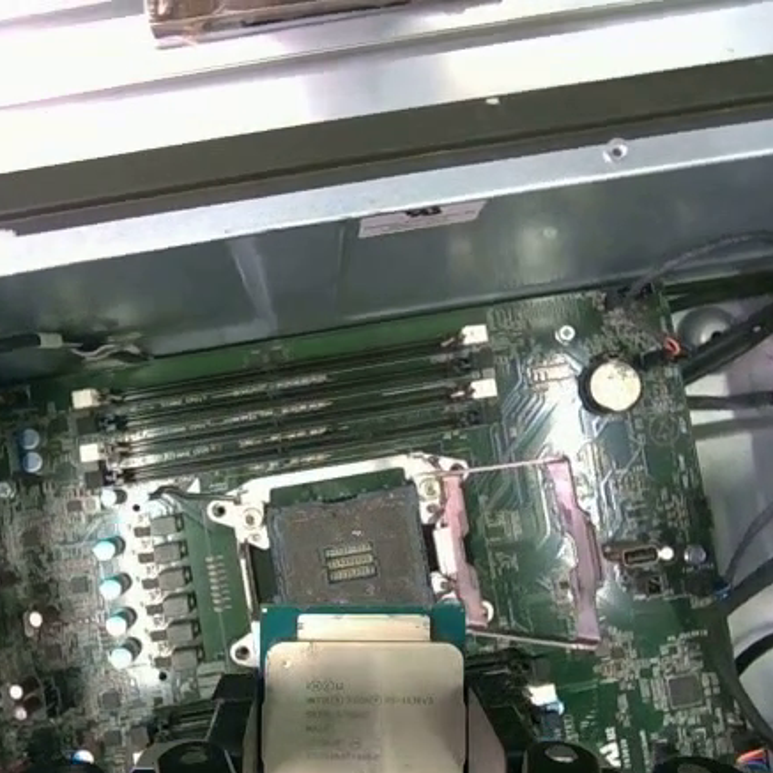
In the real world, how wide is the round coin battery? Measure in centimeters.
The round coin battery measures 2.5 centimeters across.
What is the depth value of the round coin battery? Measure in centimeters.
From the viewpoint of this photo, the round coin battery is 27.5 centimeters away.
